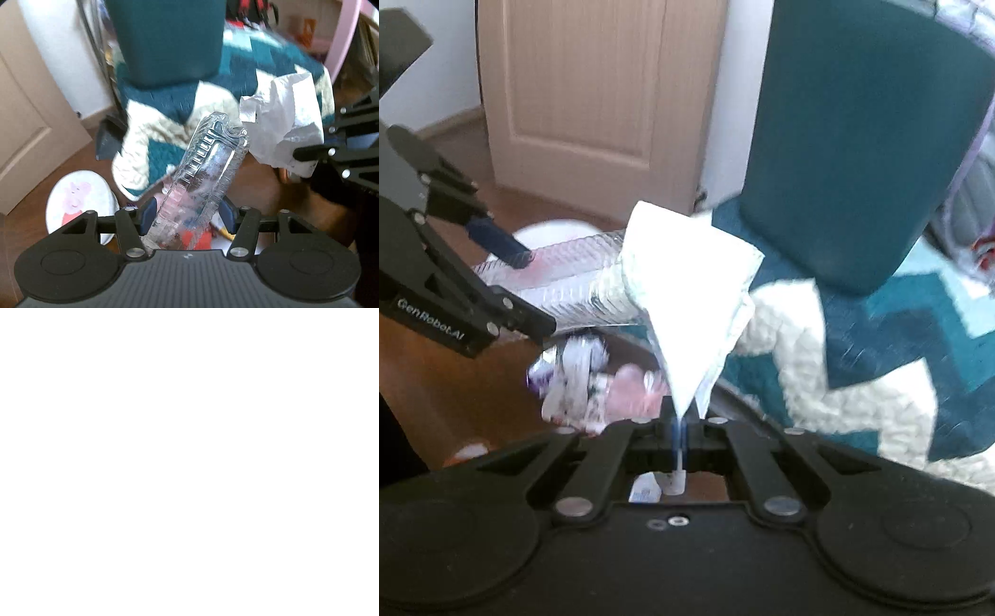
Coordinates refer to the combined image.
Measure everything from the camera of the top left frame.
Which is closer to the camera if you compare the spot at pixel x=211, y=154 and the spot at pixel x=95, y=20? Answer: the spot at pixel x=211, y=154
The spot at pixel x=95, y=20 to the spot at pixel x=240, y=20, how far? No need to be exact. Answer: ~52 cm
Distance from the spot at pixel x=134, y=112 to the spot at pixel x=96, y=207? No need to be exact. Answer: ~30 cm
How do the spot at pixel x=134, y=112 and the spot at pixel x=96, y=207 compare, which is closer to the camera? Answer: the spot at pixel x=134, y=112
